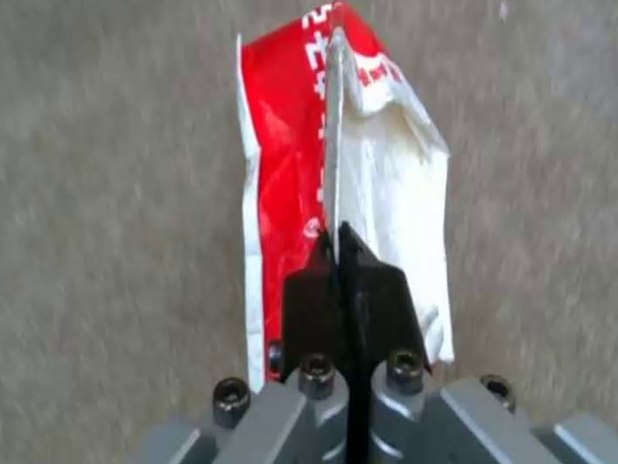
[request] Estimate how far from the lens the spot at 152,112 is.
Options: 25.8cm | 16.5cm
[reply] 25.8cm
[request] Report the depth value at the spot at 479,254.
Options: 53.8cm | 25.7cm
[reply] 25.7cm
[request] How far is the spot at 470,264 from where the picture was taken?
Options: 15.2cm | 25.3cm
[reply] 25.3cm
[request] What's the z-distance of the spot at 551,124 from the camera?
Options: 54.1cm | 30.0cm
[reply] 30.0cm
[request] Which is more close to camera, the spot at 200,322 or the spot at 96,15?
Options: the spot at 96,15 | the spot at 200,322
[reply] the spot at 200,322
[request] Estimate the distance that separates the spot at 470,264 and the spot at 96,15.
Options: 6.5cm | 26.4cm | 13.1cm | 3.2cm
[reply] 26.4cm
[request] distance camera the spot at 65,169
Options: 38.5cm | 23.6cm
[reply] 23.6cm
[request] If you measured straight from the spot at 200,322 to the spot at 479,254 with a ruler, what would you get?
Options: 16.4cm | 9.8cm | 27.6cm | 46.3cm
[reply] 16.4cm
